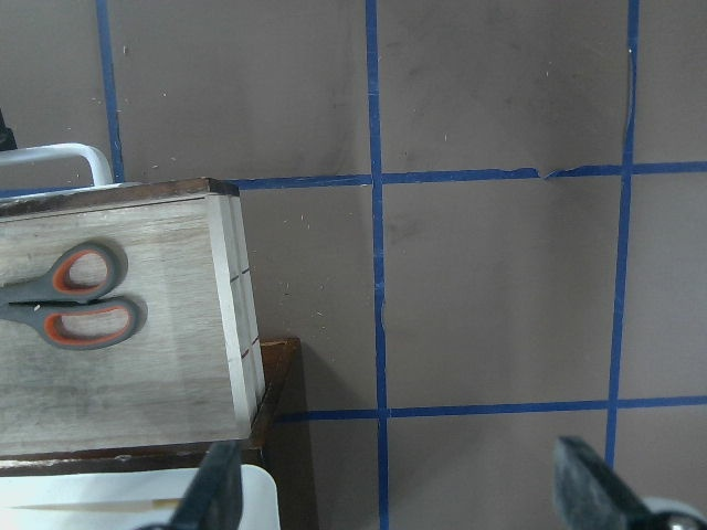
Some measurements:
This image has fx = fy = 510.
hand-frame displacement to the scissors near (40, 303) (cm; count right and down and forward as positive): (-25, -1, 22)
